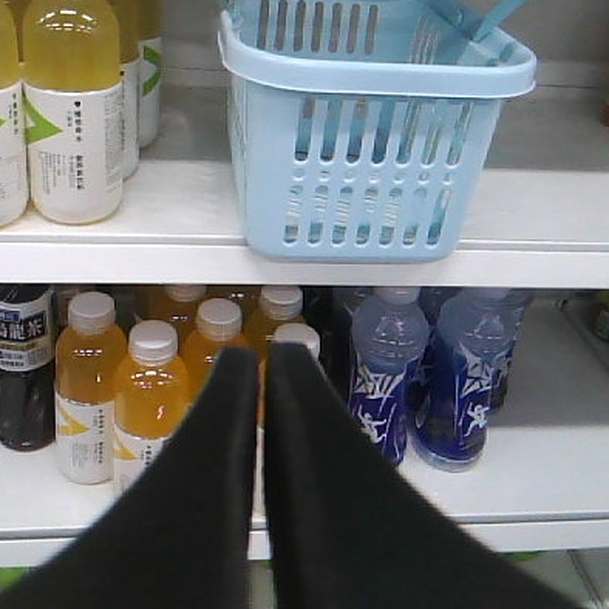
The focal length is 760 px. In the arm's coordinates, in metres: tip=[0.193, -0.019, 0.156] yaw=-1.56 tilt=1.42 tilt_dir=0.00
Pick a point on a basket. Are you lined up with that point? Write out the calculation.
Basket: pixel (373, 82)
Spot straight below the gripper: below the picture
Offset right in the picture ≈ 0.079 m
Offset up in the picture ≈ 0.327 m
Picture right, in the arm's axes = (cos(yaw), sin(yaw)) = (cos(-1.56), sin(-1.56)) = (0.011, -1.000)
Picture up, in the arm's axes = (-sin(yaw), cos(yaw)) = (1.000, 0.011)
Move = offset right × picture right + offset up × picture up = 0.079 × (0.011, -1.000) + 0.327 × (1.000, 0.011) = (0.328, -0.075) m
Goal = tip + move = (0.193, -0.019) + (0.328, -0.075) = (0.521, -0.094) m
Length of the move = √(0.328² + (-0.075)²) = 0.336 m
Lined up (within 0.02 m)? 0.336 ≥ 0.02, so no
